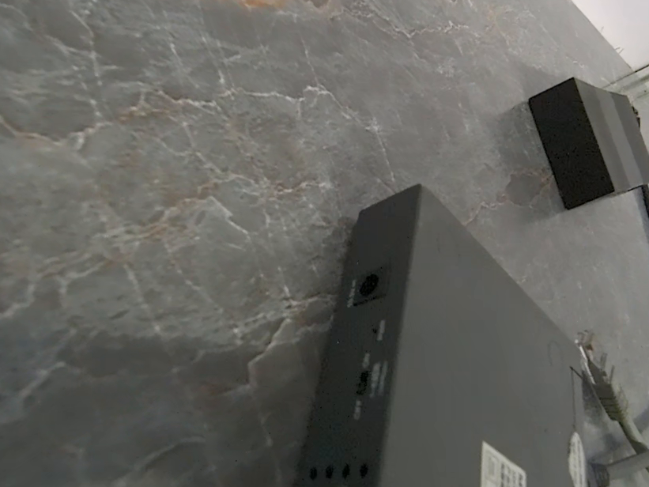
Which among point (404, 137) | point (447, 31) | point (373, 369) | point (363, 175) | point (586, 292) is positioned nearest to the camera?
point (373, 369)

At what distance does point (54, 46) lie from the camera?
11.3 cm

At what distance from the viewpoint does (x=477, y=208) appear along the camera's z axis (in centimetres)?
22.6

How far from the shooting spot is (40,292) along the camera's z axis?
0.097m

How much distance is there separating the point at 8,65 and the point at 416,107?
14.8 cm

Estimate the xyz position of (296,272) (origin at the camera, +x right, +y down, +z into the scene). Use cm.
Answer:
(-0.7, 0.7, 14.1)

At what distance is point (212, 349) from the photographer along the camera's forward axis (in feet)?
0.386

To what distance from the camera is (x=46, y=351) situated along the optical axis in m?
0.096

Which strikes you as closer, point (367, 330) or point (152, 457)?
point (152, 457)

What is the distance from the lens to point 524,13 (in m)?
0.360

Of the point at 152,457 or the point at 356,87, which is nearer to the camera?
the point at 152,457

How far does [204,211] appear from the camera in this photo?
0.127 meters

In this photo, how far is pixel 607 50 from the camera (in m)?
0.539

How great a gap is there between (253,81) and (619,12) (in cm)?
59.2

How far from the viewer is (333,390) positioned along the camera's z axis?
127 mm

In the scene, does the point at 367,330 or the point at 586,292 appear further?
the point at 586,292

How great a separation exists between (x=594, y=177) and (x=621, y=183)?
0.088ft

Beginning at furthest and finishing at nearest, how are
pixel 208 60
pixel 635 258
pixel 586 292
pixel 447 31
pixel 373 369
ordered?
pixel 635 258, pixel 586 292, pixel 447 31, pixel 208 60, pixel 373 369

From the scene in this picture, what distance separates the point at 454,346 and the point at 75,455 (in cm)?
8.6

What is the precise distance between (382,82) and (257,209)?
0.288 ft

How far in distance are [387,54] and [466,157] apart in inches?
2.22

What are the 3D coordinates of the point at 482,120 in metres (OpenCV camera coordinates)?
(0.079, -0.057, 0.257)

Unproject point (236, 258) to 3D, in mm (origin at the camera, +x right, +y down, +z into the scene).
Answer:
(-20, 3, 129)
